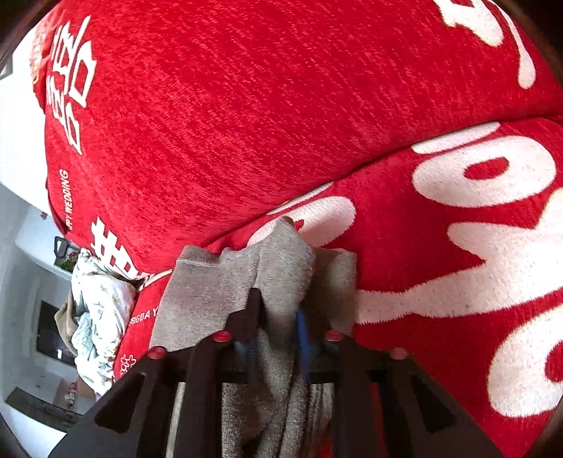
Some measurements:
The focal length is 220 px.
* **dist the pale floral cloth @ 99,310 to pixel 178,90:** 31.9 in
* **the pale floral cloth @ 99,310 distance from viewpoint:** 22.2 in
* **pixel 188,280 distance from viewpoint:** 8.6 in
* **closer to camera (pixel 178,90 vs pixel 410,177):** pixel 178,90
